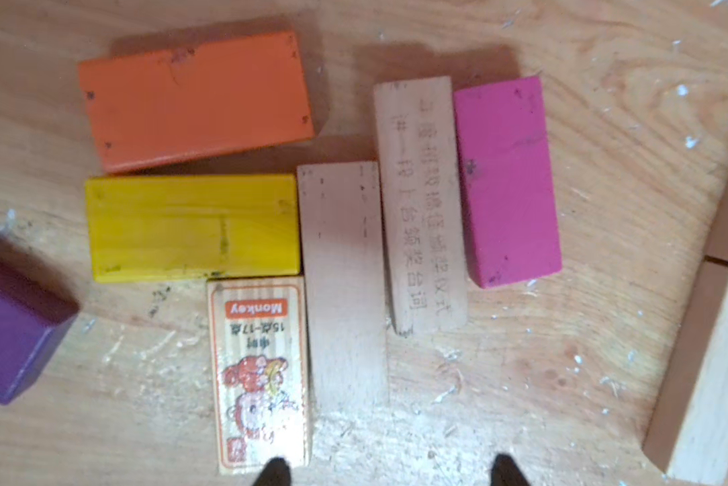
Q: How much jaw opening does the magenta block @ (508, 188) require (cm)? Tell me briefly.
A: The physical width of the magenta block @ (508, 188) comes out to 3cm.
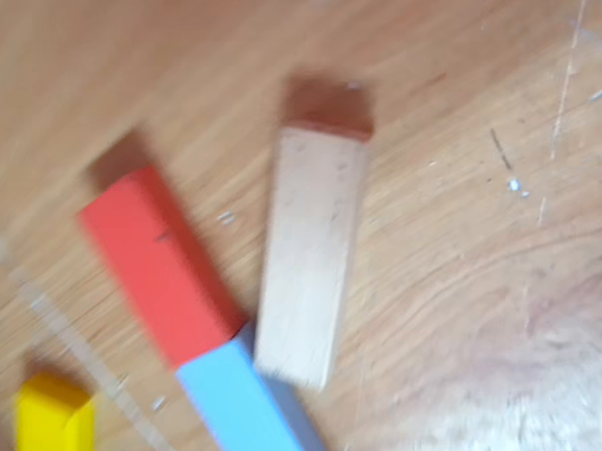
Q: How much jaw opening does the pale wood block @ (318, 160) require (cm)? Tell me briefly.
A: The physical width of the pale wood block @ (318, 160) comes out to 3cm.
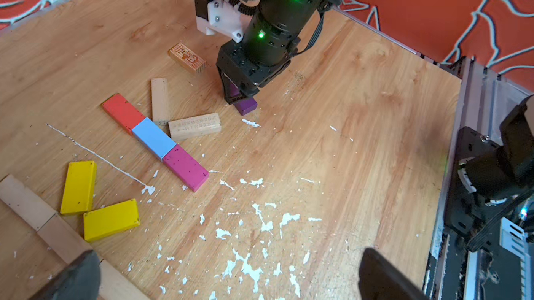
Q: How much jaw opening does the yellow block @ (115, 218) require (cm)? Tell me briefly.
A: The physical width of the yellow block @ (115, 218) comes out to 3cm.
